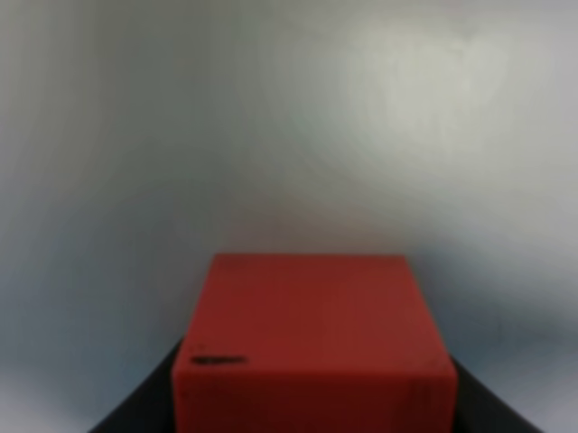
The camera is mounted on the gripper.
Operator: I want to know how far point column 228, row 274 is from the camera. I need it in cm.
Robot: 11 centimetres
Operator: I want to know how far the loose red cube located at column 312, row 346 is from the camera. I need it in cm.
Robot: 8 centimetres
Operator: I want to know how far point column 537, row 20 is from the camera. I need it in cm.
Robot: 10 centimetres
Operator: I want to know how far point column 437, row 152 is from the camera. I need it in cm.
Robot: 11 centimetres
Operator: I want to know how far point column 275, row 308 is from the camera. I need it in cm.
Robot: 9 centimetres
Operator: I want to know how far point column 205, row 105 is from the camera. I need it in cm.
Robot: 11 centimetres
